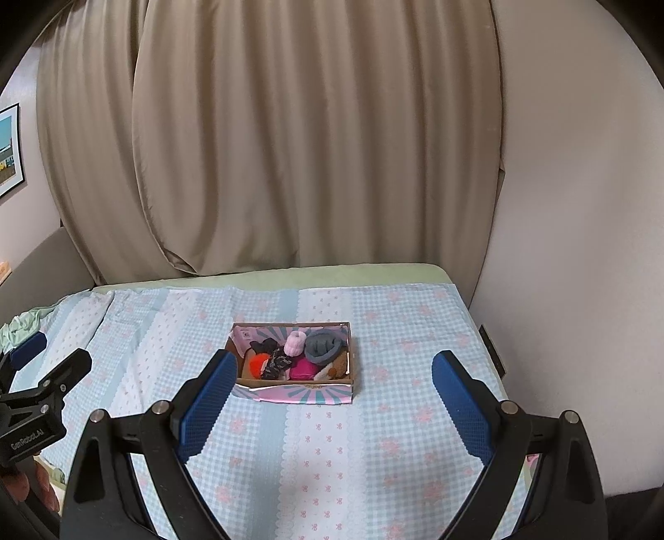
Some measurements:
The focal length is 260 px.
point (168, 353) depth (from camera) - 69 centimetres
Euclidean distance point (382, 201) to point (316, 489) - 91 centimetres
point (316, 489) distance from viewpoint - 40 centimetres
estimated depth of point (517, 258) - 68 centimetres
